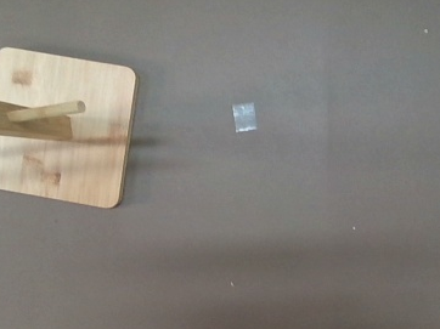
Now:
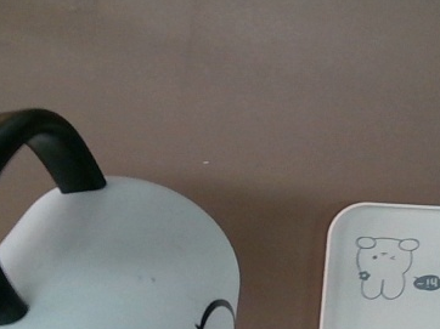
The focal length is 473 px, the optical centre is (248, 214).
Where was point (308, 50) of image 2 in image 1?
[424, 126]
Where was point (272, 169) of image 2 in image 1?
[410, 223]
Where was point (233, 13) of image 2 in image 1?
[361, 109]
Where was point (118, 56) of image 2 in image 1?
[276, 157]
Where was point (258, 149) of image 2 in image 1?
[396, 210]
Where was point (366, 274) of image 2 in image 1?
out of view
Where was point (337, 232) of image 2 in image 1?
out of view
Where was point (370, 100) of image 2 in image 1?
out of view
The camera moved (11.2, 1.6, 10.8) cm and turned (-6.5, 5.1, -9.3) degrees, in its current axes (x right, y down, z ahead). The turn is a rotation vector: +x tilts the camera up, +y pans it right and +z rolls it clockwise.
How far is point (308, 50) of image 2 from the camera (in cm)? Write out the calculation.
In image 1: (424, 126)
Lens distortion: small
With the camera's turn undone = (424, 126) rotated by (6.5, -5.1, 9.3) degrees = (397, 99)
Disparity in x = 397 - 308 = 89 px
Pixels from centre = 397 - 248 = 149 px
Depth = (focal length * move right - pixels from centre * move ahead) / disparity = (473 * 11.2 - 149 * 10.8) / 89 = (5297.6 - 1609.2) / 89 = 3688.4 / 89 = 41.4 cm
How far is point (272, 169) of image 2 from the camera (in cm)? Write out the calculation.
In image 1: (410, 223)
Lens distortion: small
With the camera's turn undone = (410, 223) rotated by (6.5, -5.1, 9.3) degrees = (365, 192)
Disparity in x = 365 - 272 = 93 px
Pixels from centre = 365 - 248 = 117 px
Depth = (focal length * move right - pixels from centre * move ahead) / disparity = (473 * 11.2 - 117 * 10.8) / 93 = (5297.6 - 1263.6) / 93 = 4034 / 93 = 43.4 cm
